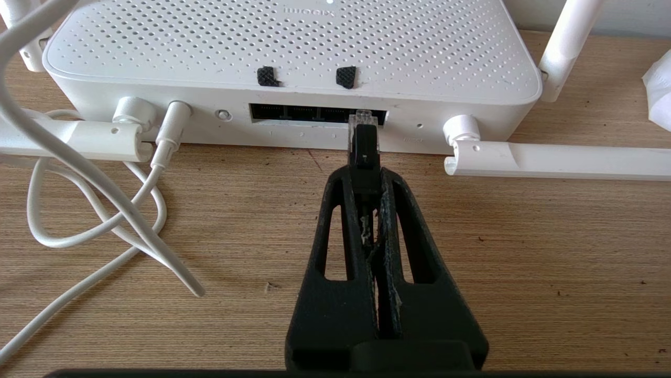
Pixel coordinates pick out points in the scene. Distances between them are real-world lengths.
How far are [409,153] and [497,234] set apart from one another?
53 mm

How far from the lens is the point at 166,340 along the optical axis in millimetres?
112

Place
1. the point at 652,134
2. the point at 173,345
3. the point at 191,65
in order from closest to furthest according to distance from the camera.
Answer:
the point at 173,345 → the point at 191,65 → the point at 652,134

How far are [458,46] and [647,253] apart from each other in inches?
4.69

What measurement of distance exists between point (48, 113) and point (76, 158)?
118 millimetres

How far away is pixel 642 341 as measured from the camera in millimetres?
122

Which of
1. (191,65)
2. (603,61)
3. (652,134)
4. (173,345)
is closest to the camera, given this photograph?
(173,345)

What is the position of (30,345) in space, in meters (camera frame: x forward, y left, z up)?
(0.109, 0.098, -0.049)

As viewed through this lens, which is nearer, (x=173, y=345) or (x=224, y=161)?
(x=173, y=345)

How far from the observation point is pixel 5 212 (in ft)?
0.433

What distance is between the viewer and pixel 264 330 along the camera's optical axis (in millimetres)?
116

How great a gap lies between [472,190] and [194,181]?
123 millimetres

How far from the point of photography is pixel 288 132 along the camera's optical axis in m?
0.149

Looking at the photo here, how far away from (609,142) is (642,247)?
64 mm

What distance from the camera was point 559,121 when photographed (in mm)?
185

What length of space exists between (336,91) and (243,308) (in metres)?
0.088

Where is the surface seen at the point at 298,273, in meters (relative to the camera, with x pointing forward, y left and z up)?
(0.128, 0.014, -0.030)

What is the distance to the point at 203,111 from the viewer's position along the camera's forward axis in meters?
0.138

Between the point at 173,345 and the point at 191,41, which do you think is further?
the point at 191,41

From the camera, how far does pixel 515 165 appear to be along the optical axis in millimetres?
132

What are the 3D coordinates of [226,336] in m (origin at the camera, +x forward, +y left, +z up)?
(0.114, 0.037, -0.048)

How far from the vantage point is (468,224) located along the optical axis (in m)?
0.144
